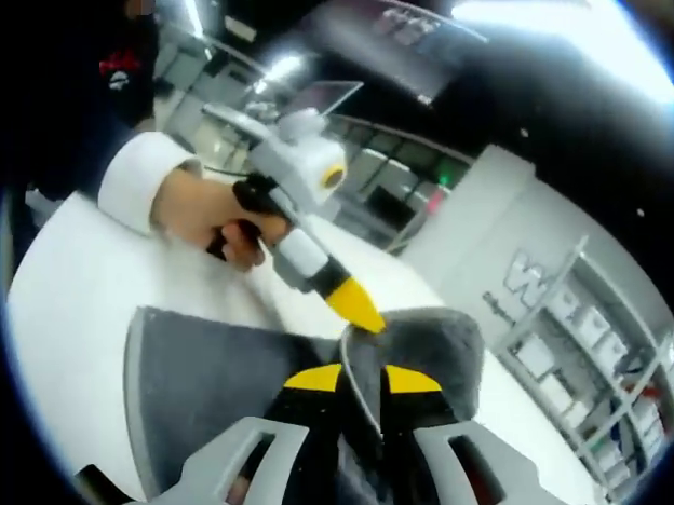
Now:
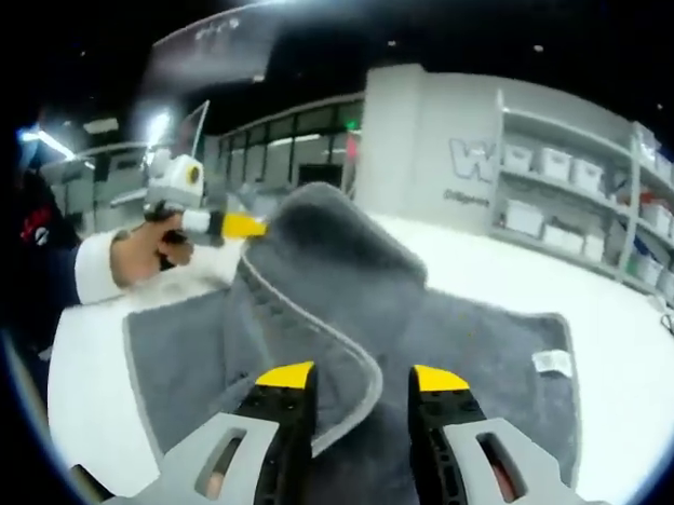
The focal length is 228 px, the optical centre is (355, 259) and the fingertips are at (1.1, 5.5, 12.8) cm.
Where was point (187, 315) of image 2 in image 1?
[225, 349]
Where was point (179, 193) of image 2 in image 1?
[299, 188]
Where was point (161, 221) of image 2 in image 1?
[252, 210]
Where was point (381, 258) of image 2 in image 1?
[460, 401]
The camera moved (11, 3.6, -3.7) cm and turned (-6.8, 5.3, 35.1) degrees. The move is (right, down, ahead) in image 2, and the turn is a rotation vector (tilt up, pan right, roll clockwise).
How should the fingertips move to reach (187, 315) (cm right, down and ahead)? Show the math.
Match in image 1: (225, 349)
Lens distortion: too large to triangulate
Estimated depth ≈ 17.0 cm
Right of the camera ≈ -16.1 cm
Down from the camera ≈ 5.4 cm
From the fingertips = (right, down, depth) - fingertips = (-16.1, 5.4, 17.0) - (1.1, 5.5, 12.8) = (-17.2, -0.1, 4.2) cm
Between the fingers? no
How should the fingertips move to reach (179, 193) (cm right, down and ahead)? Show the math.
Match in image 1: (299, 188)
Lens distortion: too large to triangulate
Estimated depth ≈ 20.1 cm
Right of the camera ≈ -20.7 cm
Down from the camera ≈ -7.8 cm
From the fingertips = (right, down, depth) - fingertips = (-20.7, -7.8, 20.1) - (1.1, 5.5, 12.8) = (-21.8, -13.3, 7.3) cm
Between the fingers? no
